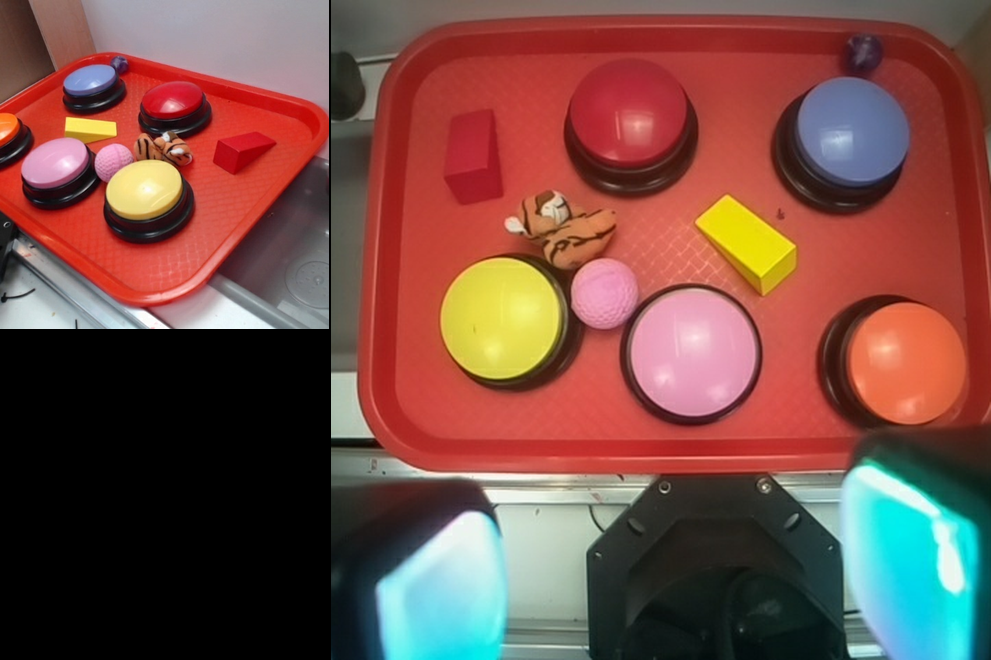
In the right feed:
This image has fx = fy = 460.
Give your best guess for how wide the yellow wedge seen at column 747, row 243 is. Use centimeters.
About 3.2 centimeters
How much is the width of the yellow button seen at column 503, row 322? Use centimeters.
About 7.3 centimeters
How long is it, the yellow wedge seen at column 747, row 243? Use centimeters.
About 6.5 centimeters
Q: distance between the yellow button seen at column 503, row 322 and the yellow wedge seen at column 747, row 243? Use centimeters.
About 15.3 centimeters
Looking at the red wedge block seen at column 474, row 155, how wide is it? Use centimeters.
About 3.2 centimeters
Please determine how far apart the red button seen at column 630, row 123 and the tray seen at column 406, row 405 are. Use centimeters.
About 22.2 centimeters
